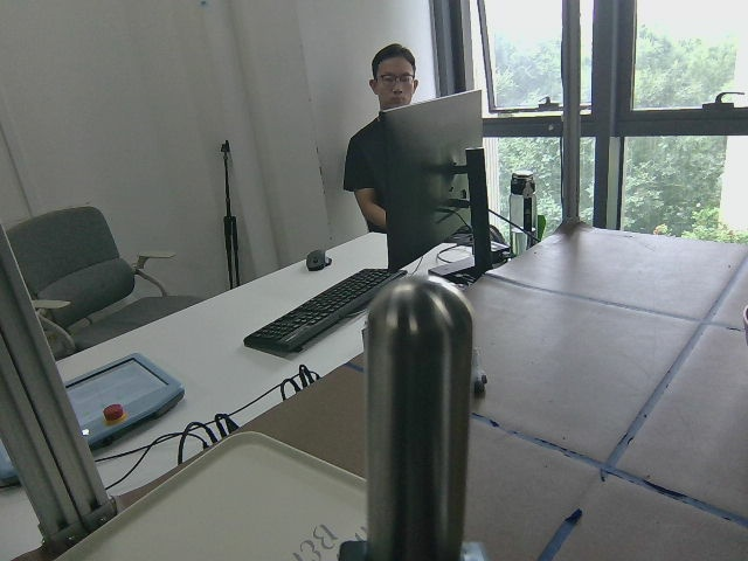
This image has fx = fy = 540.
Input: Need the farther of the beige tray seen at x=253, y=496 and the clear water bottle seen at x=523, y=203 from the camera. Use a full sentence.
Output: As for the beige tray seen at x=253, y=496 and the clear water bottle seen at x=523, y=203, the farther away is the clear water bottle.
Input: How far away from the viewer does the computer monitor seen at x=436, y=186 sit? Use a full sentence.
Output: The computer monitor seen at x=436, y=186 is at a depth of 118.9 centimeters.
